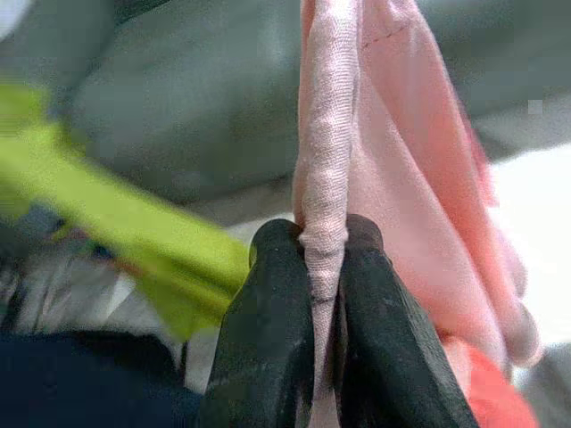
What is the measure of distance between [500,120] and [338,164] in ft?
3.054

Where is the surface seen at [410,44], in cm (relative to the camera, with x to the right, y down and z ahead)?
(4.5, -6.2, 13.1)

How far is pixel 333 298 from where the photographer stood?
6.9 cm

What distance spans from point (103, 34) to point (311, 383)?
1065mm

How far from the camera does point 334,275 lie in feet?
0.225

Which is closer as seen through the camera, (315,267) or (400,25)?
(315,267)

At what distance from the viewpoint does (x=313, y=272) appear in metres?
0.069

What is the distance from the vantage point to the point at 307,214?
0.072 m

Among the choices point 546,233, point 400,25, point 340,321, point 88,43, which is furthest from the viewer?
point 88,43

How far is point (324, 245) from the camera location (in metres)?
0.069

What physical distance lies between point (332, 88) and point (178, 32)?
866 millimetres

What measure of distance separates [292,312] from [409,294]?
0.023m

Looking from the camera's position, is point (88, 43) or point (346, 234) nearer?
point (346, 234)

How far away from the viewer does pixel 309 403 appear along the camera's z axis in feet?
0.202

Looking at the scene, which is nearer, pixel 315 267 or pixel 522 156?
pixel 315 267

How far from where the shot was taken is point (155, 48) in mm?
816

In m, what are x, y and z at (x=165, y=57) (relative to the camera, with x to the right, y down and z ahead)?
(-0.263, -0.337, 0.775)

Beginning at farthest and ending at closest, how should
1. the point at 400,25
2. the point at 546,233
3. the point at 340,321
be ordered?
the point at 546,233 > the point at 400,25 > the point at 340,321

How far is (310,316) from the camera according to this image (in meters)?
0.061

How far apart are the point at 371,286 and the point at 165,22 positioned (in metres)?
0.957

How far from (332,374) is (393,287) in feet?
0.070

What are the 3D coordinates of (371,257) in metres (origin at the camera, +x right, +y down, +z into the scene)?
(0.016, 0.008, 0.069)

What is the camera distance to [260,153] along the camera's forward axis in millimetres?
824
